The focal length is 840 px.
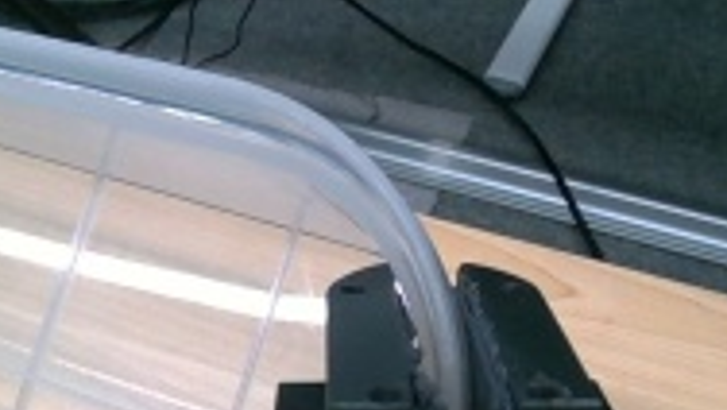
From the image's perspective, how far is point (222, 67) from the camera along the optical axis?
1.472 metres

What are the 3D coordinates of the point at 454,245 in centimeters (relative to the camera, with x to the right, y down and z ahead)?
(3.6, 1.7, 33.6)

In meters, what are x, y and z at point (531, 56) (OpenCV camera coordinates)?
(0.275, -0.241, 1.401)

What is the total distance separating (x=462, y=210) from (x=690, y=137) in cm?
37.9

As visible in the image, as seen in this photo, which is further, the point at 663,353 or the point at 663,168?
the point at 663,168

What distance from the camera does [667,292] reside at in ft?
1.034

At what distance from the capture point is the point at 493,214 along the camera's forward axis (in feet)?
3.994

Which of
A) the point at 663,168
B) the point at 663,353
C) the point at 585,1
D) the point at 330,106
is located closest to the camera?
the point at 663,353

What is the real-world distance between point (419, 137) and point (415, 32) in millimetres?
256

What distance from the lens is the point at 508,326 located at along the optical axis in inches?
3.60

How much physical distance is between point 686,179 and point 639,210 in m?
0.101

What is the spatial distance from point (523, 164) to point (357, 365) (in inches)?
48.03

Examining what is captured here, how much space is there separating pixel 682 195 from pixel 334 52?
626mm

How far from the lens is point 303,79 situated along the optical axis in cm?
144.0

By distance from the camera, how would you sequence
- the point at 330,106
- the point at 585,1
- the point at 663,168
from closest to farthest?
the point at 663,168, the point at 330,106, the point at 585,1

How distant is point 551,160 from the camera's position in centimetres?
127.4

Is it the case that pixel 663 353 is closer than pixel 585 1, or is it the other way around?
pixel 663 353

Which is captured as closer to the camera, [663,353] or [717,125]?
[663,353]

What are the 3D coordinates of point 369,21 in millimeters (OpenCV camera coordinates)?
(10, -324, 1529)

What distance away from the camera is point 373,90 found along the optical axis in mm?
1410

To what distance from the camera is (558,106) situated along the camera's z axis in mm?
1356

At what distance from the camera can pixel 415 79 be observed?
56.00 inches

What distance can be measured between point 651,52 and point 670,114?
0.493 feet
